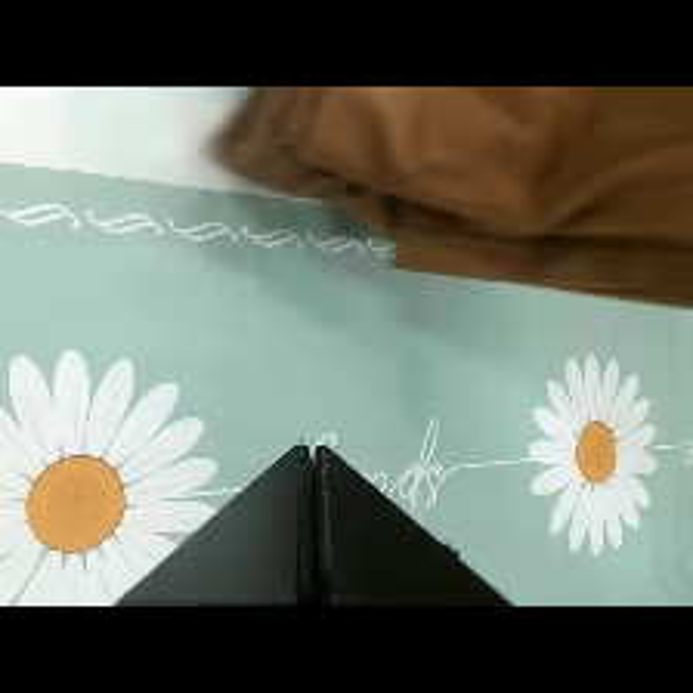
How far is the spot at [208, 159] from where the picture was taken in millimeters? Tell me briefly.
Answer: About 329 millimeters.
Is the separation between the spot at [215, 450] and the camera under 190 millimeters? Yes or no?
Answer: No
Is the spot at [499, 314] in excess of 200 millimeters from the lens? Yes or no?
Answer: Yes
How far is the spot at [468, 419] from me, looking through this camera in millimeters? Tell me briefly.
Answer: Looks like 404 millimeters.
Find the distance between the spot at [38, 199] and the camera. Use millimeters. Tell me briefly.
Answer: Depth: 289 millimeters.
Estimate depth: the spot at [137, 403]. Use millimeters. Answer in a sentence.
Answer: It's about 306 millimeters away.
